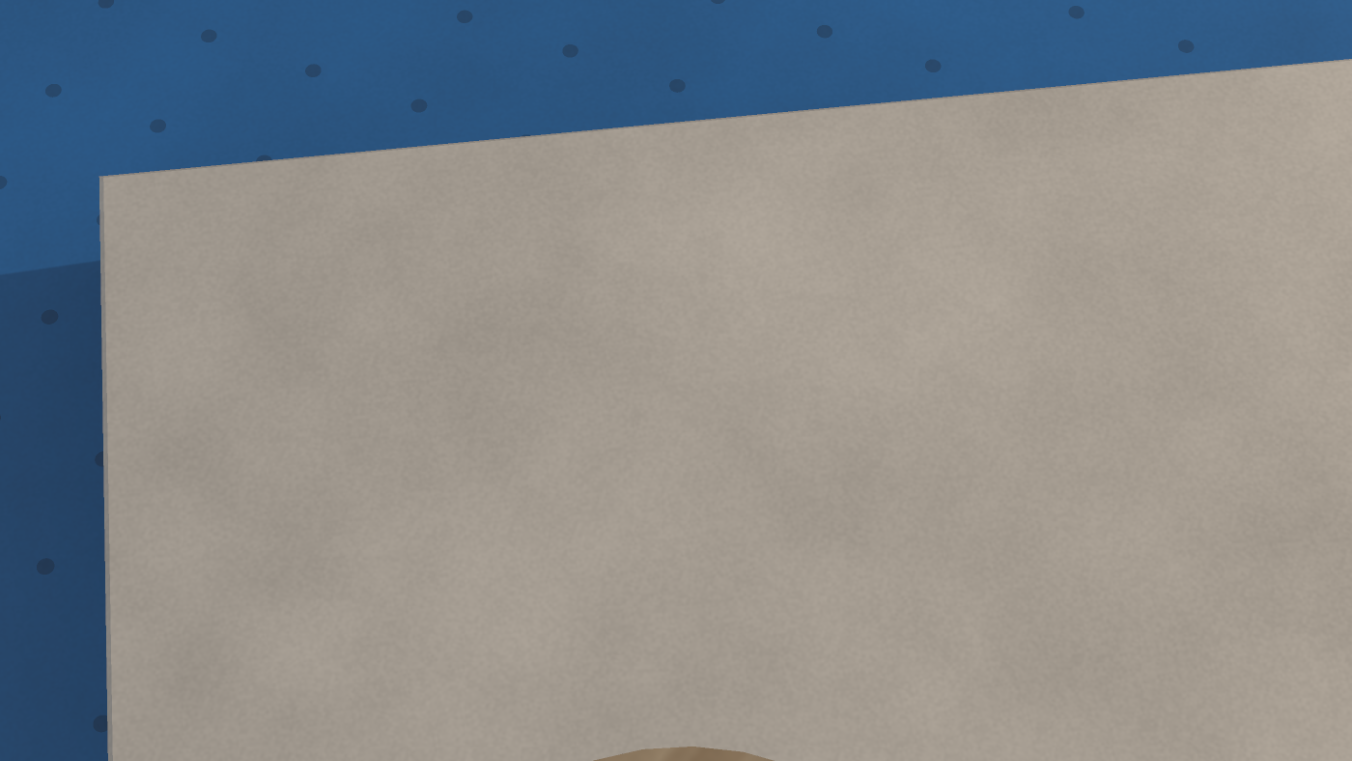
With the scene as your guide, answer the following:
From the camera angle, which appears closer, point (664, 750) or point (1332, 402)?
point (664, 750)

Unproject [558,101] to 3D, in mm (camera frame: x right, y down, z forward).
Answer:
(-20, -47, 425)

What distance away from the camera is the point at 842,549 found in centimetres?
36.1

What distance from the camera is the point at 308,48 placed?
430mm

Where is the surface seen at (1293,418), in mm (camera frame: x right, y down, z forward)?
(90, 6, 371)

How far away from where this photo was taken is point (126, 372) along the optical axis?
0.37 m

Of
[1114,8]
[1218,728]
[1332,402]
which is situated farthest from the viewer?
[1114,8]

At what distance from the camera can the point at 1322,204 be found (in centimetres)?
38.8

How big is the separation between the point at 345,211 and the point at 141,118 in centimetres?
5.7

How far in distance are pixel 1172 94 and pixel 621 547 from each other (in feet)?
0.38

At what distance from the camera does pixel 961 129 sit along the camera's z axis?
394 mm

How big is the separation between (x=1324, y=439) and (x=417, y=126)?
0.16 meters

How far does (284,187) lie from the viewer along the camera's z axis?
38.8 cm

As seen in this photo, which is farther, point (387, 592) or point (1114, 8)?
point (1114, 8)

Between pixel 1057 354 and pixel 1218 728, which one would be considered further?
pixel 1057 354

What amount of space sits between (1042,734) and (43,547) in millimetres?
153

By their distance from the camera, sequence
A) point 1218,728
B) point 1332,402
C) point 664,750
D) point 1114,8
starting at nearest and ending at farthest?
1. point 664,750
2. point 1218,728
3. point 1332,402
4. point 1114,8

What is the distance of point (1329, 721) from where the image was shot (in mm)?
350

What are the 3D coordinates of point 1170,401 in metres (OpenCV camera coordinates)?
(0.072, 0.003, 0.372)

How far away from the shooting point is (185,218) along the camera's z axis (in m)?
0.39

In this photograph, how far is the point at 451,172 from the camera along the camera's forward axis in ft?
1.28

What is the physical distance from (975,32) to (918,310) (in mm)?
74

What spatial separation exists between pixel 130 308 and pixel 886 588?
11.9 cm
